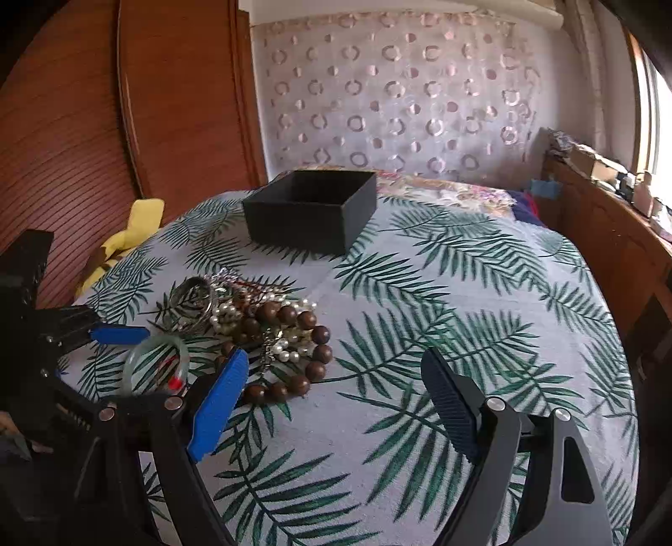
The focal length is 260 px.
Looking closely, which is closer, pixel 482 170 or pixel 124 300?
pixel 124 300

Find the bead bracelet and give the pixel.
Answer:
(310,336)

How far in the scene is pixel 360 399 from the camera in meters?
0.148

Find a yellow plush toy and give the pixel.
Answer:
(138, 222)

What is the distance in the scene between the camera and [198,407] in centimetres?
6.6

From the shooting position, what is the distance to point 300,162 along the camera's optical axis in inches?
85.80

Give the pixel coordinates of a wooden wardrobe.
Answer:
(84, 147)

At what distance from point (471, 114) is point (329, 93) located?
1148 millimetres

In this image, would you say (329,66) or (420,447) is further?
(329,66)

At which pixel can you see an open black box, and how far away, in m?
(310, 210), 0.246 m

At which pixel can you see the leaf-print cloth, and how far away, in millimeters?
(461,294), 210 millimeters

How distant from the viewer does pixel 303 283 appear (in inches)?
9.48

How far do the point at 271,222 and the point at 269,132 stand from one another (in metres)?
2.288

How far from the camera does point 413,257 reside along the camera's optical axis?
0.849ft

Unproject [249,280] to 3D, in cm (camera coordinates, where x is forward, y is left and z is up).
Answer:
(25.1, 8.6, 0.3)

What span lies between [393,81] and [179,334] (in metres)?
2.139

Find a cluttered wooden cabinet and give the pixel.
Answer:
(609, 219)

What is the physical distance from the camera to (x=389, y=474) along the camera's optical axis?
109 mm

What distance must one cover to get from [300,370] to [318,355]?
0.017 m

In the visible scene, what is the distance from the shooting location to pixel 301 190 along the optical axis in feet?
1.200

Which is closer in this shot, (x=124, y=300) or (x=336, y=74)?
(x=124, y=300)

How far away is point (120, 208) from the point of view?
2.185 ft

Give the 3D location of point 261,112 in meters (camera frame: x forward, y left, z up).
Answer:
(1.938, 0.683, 1.575)
